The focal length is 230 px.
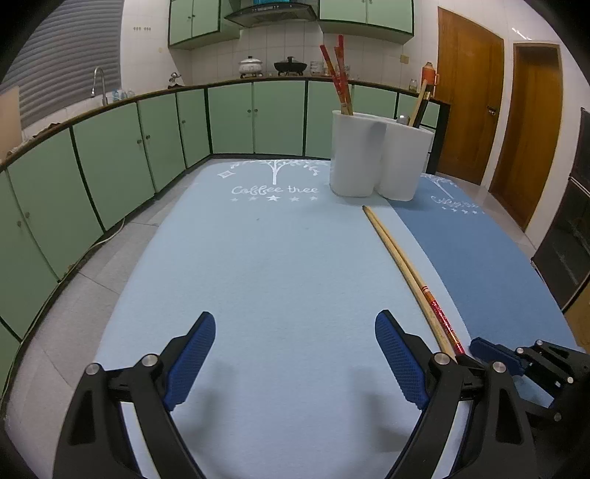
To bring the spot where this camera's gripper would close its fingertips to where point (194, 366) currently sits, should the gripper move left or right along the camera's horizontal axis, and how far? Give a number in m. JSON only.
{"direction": "left", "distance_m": 0.043}

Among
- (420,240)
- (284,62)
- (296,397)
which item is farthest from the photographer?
(284,62)

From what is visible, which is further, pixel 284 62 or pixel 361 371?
pixel 284 62

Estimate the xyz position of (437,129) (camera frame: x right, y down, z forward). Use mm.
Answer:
(1179, -1008, 1409)

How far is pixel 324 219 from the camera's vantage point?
0.278 metres

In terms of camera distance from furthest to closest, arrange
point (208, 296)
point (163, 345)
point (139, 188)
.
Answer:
1. point (139, 188)
2. point (208, 296)
3. point (163, 345)

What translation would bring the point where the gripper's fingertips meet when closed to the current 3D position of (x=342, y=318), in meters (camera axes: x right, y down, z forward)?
(0.038, 0.019, 0.041)

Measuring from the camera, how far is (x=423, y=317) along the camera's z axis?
169 mm

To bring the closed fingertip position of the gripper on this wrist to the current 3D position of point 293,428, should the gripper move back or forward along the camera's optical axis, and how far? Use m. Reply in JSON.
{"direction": "back", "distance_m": 0.024}

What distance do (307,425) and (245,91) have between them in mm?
2128

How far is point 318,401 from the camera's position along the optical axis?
0.121m

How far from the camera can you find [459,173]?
2.041 meters

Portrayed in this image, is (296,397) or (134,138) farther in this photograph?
(134,138)

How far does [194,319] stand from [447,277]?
25.3 centimetres

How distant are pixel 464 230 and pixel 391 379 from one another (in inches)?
10.86

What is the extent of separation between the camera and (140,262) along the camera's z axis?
21.2cm

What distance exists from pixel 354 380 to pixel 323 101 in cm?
191.2

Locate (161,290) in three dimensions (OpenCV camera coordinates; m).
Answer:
(-0.126, 0.037, 0.184)

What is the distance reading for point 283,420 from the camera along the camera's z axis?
0.111 meters

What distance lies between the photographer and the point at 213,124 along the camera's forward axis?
1820 millimetres

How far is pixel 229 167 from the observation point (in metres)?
0.407

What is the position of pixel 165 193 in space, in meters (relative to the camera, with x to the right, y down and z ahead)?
(-0.983, -0.430, 1.466)

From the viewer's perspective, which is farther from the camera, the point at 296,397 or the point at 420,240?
the point at 420,240

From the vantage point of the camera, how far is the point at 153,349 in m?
0.139

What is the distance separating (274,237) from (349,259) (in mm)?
85

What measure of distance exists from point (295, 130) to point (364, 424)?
1996 mm

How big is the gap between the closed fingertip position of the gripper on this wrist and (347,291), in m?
0.077
